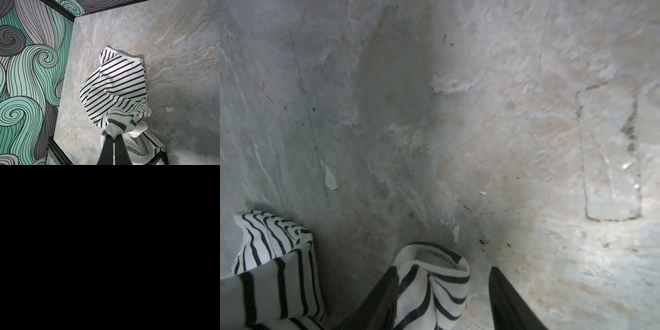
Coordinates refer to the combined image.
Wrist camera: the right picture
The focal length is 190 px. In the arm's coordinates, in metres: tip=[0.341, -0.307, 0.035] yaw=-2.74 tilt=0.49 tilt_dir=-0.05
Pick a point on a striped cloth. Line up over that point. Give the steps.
Striped cloth: pixel (432, 286)
Spot straight below the gripper: (461, 243)
Gap right in the picture ~ -0.010 m
Gap up in the picture ~ -0.019 m
Picture right, in the arm's axes = (cos(yaw), sin(yaw)) = (cos(-2.74), sin(-2.74)) = (-0.920, -0.391)
Picture up, in the arm's axes = (-sin(yaw), cos(yaw)) = (0.391, -0.920)
Move = gap right * picture right + gap up * picture up = -0.010 * (-0.920, -0.391) + (-0.019) * (0.391, -0.920) = (0.002, 0.021) m
Goal = tip + move = (0.341, -0.307) + (0.002, 0.021) = (0.343, -0.286) m
Distance to move = sqrt(0.002**2 + 0.021**2) = 0.021 m
Lined up to begin with (within 0.02 m)? 0.021 >= 0.02, so no
